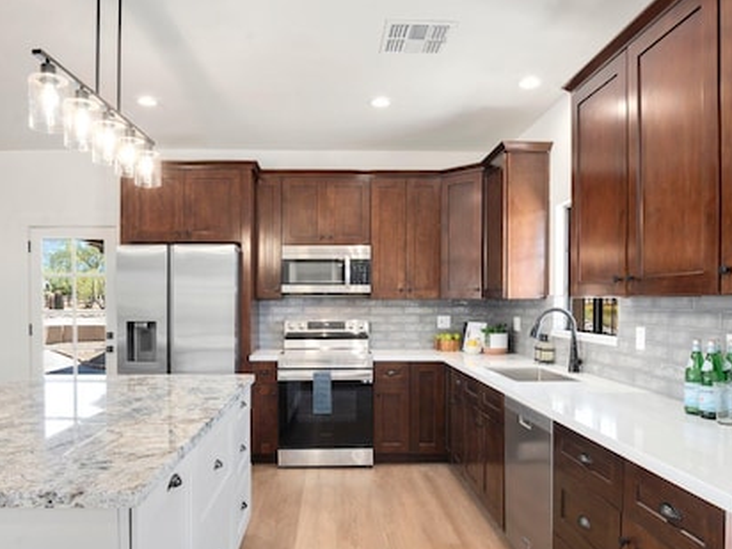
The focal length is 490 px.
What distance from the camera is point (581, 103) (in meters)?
2.43

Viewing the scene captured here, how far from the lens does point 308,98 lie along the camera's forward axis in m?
3.33

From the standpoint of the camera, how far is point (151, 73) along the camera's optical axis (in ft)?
9.56

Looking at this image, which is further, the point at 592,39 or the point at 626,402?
the point at 592,39

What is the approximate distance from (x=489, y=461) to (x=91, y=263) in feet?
12.4

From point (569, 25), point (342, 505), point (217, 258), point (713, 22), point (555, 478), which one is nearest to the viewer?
point (713, 22)

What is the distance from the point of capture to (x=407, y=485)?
3502 millimetres

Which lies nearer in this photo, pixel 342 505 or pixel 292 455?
pixel 342 505

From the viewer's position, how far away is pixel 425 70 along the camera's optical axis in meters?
2.97

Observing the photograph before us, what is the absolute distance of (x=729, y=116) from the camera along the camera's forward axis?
5.06ft

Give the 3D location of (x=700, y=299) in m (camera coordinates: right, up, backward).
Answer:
(1.39, -0.11, -2.16)

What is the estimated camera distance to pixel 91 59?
8.81 feet

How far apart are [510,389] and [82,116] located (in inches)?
87.8

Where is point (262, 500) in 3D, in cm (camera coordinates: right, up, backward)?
(-70, -150, -319)

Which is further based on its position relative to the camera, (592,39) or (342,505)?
(342,505)

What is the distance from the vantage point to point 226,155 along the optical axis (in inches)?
176

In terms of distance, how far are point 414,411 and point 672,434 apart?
2.43 m

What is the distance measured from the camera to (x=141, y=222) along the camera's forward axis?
3920 millimetres

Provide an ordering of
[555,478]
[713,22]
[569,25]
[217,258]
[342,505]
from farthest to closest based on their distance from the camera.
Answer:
[217,258], [342,505], [569,25], [555,478], [713,22]

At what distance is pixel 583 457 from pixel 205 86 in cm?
288

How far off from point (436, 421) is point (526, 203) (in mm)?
1819

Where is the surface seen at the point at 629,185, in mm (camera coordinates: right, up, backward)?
(1030, 345, -2030)

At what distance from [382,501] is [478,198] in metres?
2.44
